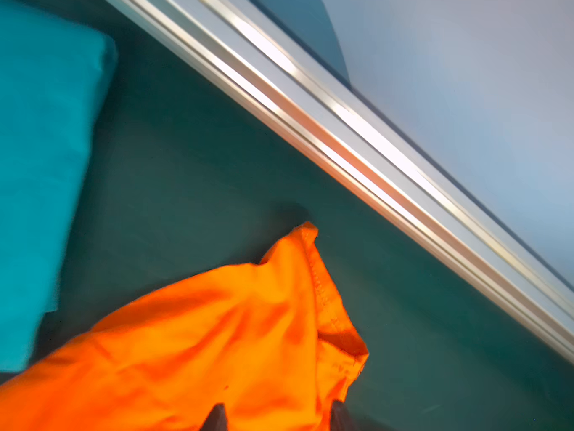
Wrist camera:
The camera depth at the spot at column 440, row 363 is 11 in.
The camera depth at the spot at column 35, row 393 is 6 in.
The camera depth at the spot at column 477, row 2 is 5 in.
The camera depth at the spot at column 441, row 312 is 11 in.
The camera depth at the spot at column 545, row 151 is 7 in.
The camera depth at the spot at column 191, row 20 is 6 in.
The 3D distance between the spot at column 35, row 393 and the spot at column 441, row 312 comes to 13 in.
